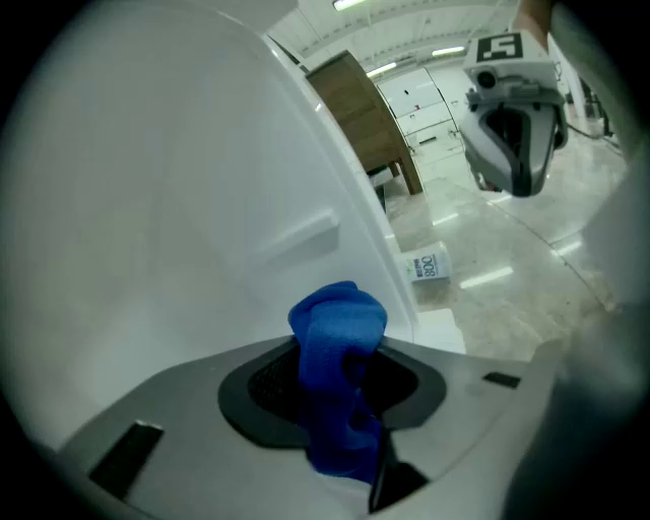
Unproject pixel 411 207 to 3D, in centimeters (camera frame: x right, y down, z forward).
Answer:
(32.3, -19.5, 52.8)

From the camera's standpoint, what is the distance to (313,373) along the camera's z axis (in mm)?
74

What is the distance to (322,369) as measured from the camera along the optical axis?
0.074m

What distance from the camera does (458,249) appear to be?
263mm

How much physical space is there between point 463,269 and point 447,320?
0.462ft

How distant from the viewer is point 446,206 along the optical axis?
1.342ft

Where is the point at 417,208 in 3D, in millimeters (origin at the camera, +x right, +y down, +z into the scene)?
(329, -181, 496)

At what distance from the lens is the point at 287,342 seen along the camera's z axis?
81mm

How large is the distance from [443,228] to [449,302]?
234mm

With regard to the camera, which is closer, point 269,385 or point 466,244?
point 269,385

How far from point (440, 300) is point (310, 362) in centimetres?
23.4

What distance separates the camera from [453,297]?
0.200 meters

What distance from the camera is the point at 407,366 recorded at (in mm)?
54

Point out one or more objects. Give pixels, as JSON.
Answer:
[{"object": "white inner wall", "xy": [194, 193]}, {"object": "bunched blue cloth", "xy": [339, 331]}]

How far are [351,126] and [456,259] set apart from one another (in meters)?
0.661

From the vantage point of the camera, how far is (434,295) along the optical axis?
22.4cm
